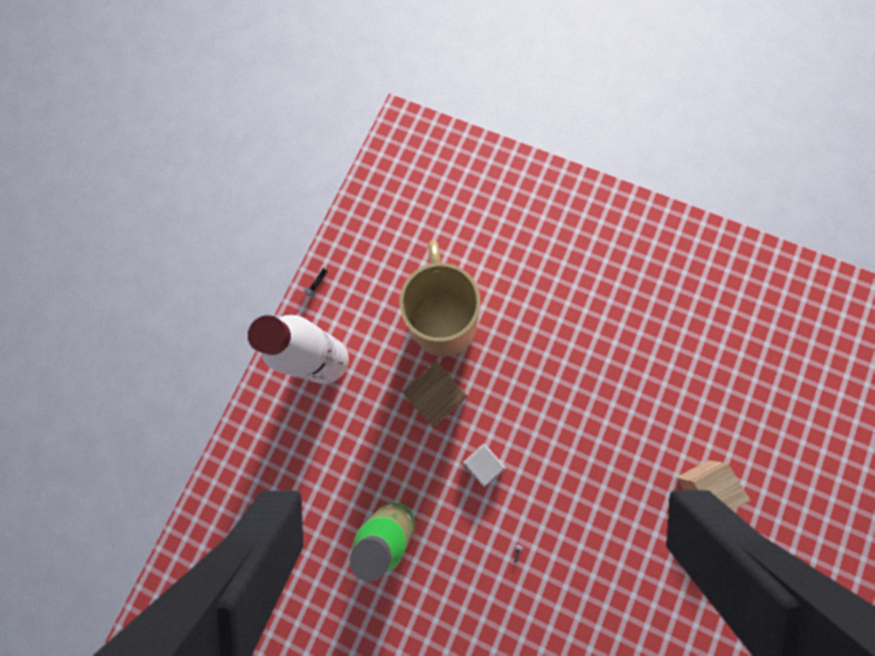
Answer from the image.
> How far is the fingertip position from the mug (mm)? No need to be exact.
428mm in a straight line.
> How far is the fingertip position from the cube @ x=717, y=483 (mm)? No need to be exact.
436mm in a straight line.
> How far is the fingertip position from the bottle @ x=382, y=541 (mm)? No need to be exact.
296mm in a straight line.
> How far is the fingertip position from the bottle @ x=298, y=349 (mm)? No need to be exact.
317mm in a straight line.
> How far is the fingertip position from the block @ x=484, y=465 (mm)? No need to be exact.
386mm in a straight line.
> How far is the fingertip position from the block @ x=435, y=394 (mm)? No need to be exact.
364mm in a straight line.
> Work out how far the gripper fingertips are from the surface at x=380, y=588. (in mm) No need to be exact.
About 439mm.
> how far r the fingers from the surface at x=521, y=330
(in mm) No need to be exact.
Roughly 427mm.
